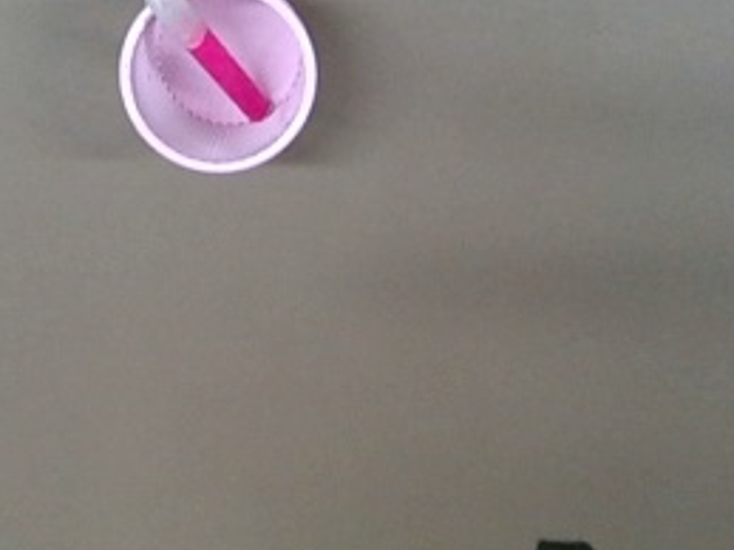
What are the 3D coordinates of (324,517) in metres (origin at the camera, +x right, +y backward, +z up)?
(-0.027, -0.670, -0.144)

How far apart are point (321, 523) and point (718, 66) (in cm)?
34.7

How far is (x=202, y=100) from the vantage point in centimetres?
58.7

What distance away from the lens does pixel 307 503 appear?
2.187 ft

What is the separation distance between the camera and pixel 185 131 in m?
0.55

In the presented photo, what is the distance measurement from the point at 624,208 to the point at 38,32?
0.34 m

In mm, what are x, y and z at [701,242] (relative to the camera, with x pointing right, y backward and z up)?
(187, -636, 19)

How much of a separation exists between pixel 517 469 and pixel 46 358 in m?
0.28

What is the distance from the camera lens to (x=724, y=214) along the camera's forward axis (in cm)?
63.2

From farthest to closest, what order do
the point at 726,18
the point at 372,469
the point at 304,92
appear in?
the point at 372,469, the point at 726,18, the point at 304,92

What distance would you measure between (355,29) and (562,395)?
0.802 ft

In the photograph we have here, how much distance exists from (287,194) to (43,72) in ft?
0.49

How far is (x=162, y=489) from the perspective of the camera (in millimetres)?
657

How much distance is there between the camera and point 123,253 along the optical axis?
61.3 cm

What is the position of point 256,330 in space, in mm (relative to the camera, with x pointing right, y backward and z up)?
(-64, -632, -31)

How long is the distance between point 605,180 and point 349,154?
14.3 cm

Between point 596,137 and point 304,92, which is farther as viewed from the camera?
point 596,137

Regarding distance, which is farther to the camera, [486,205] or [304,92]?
[486,205]

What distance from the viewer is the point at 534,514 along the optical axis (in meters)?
0.68

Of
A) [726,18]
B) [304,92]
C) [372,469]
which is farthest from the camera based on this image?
[372,469]

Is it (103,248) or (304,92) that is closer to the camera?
(304,92)

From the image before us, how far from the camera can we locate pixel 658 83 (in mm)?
607

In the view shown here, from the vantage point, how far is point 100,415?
2.103 feet
